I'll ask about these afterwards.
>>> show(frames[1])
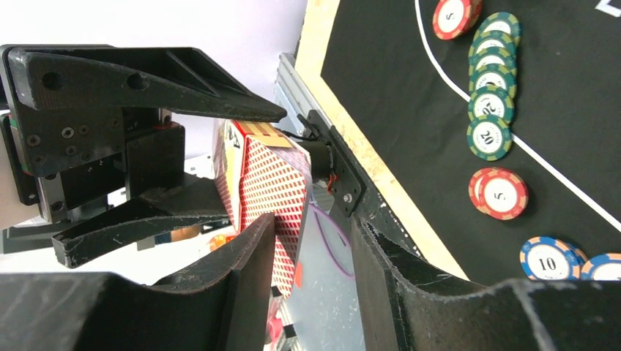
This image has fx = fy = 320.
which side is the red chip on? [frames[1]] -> Right.
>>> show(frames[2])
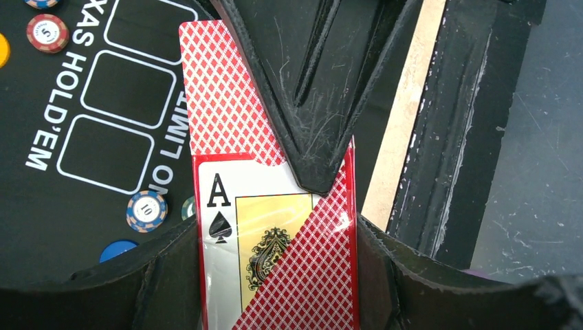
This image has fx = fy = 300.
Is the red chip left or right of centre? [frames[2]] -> Left.
